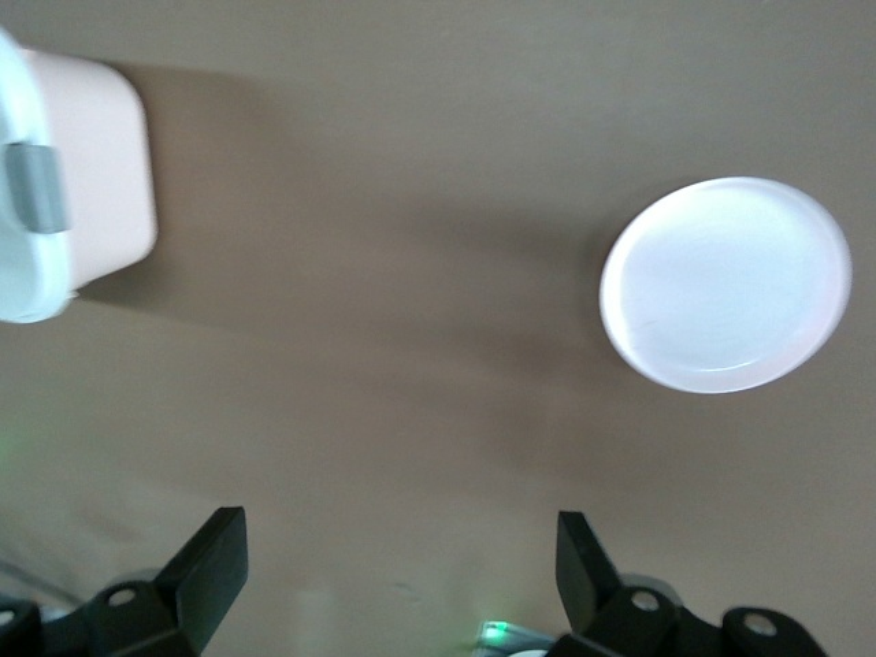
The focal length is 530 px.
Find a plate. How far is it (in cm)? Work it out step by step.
Pixel: (726, 288)
Edges: (705, 183), (746, 388)
Apparent size = sqrt((746 - 705)^2 + (388 - 183)^2) = 209 px
Actual size: about 18.2 cm
Depth = focal length * actual size / apparent size = 530 * 18.2 / 209 = 46.2 cm
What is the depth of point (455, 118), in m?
0.454
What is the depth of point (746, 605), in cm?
55.3
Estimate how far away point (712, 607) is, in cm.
56.3
